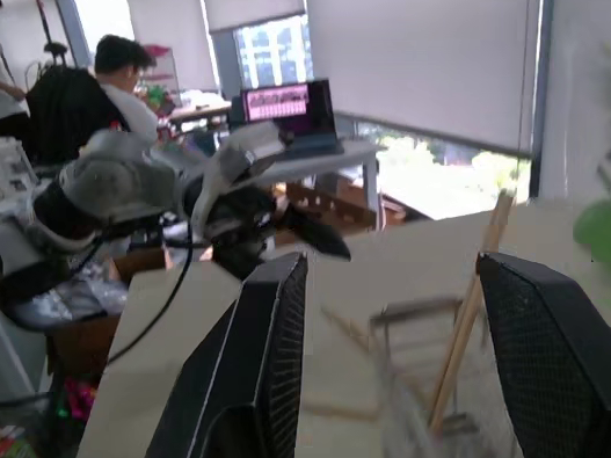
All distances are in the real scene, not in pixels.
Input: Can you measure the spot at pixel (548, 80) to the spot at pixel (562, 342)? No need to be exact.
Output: approx. 116 cm
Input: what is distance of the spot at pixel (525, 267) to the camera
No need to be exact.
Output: approx. 8 cm
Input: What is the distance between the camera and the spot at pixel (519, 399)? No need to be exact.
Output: approx. 8 cm
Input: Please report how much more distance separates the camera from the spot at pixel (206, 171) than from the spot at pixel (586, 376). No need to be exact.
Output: approx. 30 cm
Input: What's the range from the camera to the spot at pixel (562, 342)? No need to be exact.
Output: approx. 6 cm
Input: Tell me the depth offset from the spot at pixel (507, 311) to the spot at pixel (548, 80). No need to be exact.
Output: approx. 95 cm
